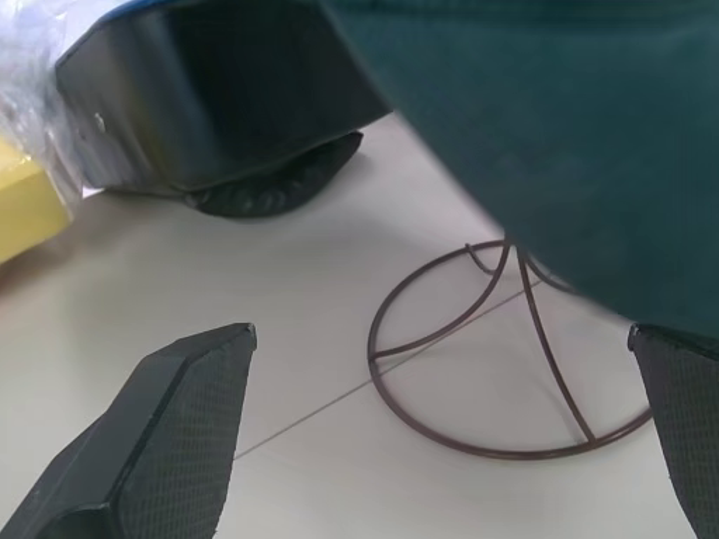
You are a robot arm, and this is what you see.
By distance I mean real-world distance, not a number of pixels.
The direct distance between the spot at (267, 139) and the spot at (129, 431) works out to 30.0 cm.
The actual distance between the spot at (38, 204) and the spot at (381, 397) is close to 26.5 cm.
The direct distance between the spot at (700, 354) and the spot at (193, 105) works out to 30.8 cm.
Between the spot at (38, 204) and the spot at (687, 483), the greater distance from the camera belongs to the spot at (38, 204).
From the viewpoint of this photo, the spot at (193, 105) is 32.9 cm away.
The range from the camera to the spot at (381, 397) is 25.8 cm.
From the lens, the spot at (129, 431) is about 6.4 cm away.
